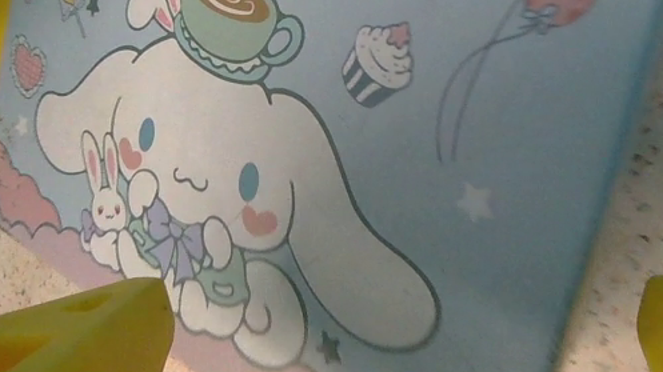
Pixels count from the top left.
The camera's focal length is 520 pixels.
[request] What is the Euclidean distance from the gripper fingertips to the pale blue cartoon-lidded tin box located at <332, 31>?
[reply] about 5.2 centimeters
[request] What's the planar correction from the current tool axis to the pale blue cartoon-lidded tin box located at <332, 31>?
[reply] left by 1.3 centimeters; up by 4.2 centimeters
